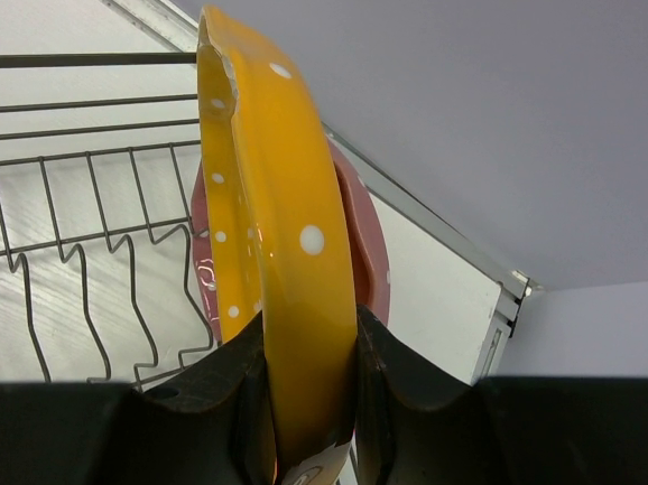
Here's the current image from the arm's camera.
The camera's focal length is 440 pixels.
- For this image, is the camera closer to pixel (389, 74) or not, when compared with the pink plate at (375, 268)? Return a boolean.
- false
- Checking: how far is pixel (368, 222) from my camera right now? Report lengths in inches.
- Somewhere near 8.3 inches.
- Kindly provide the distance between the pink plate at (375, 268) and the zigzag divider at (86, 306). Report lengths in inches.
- Best guess: 9.0 inches.
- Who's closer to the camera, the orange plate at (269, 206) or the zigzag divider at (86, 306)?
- The orange plate.
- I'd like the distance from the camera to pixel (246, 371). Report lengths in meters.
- Maybe 0.085 meters.
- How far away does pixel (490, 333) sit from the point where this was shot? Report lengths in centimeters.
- 48.2 centimeters.
